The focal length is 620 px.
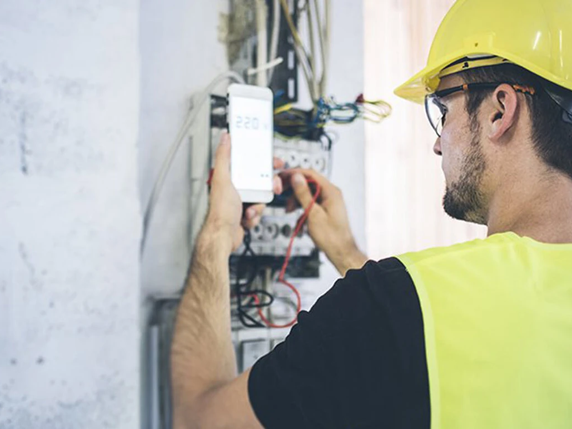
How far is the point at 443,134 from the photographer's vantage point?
0.98 meters

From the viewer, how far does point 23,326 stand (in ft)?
3.00

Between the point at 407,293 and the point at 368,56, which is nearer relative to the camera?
the point at 407,293

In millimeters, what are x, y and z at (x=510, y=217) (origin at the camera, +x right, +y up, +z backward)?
(322, -4, -880)

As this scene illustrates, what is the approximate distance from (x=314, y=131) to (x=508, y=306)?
2.60ft

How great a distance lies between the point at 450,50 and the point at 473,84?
8 centimetres

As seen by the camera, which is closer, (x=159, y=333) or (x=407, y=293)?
(x=407, y=293)

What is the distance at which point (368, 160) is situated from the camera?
1735 mm

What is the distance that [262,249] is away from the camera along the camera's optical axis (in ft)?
4.32

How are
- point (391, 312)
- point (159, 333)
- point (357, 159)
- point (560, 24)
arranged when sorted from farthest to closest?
1. point (357, 159)
2. point (159, 333)
3. point (560, 24)
4. point (391, 312)

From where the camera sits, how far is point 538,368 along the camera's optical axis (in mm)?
672

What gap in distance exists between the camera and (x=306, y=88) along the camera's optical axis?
1523 millimetres

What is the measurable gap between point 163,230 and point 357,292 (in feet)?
2.14

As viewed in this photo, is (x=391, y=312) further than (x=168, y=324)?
No

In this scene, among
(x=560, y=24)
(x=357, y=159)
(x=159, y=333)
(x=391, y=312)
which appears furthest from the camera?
(x=357, y=159)

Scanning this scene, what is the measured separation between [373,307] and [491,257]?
15cm

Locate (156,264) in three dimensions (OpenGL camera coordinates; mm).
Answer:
(-264, -103, -1290)

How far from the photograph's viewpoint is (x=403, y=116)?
182 cm

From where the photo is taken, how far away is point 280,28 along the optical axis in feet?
4.54

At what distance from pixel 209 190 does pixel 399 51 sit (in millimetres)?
833

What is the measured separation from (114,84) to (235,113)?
27 centimetres

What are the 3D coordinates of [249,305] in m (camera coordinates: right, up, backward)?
(-0.07, -0.19, -1.30)

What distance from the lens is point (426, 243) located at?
189 centimetres
